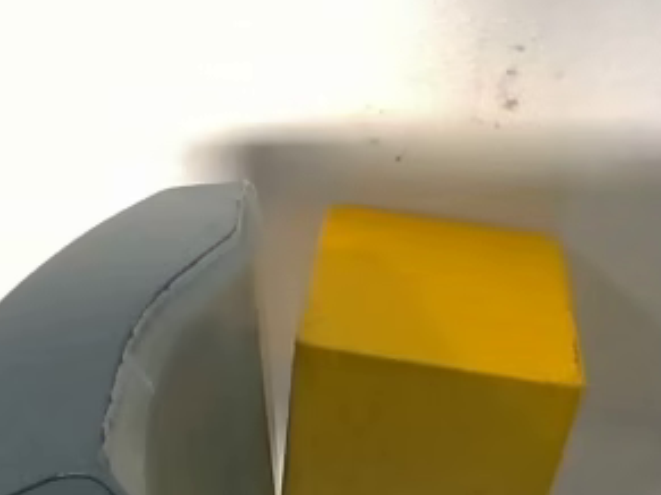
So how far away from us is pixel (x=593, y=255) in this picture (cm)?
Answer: It's roughly 15.7 cm from the lens.
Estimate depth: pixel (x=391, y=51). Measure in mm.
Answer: About 141 mm from the camera.
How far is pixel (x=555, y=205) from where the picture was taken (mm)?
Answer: Looks like 153 mm.
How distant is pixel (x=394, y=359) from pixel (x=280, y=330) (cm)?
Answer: Close to 5.6 cm.
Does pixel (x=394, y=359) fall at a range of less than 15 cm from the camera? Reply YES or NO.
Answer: YES
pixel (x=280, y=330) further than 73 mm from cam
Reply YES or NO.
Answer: YES
